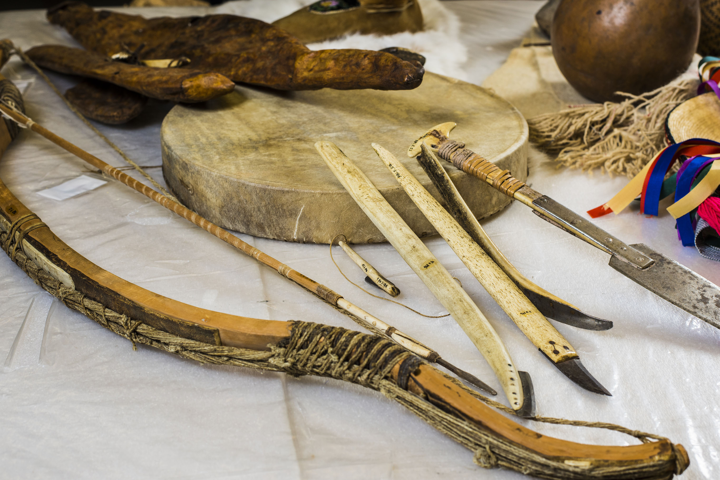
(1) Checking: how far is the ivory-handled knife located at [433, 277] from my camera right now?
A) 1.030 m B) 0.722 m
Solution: B)
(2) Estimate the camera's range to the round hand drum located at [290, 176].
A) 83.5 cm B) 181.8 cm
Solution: A)
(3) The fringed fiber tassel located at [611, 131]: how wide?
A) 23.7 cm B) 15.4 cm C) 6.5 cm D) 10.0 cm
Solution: D)
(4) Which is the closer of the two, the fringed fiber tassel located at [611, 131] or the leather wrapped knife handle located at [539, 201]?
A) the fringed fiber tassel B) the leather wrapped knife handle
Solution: B)
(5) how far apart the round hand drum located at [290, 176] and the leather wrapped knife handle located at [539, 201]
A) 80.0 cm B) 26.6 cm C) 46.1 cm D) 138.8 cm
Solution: B)
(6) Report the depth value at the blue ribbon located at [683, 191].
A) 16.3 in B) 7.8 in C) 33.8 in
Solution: C)
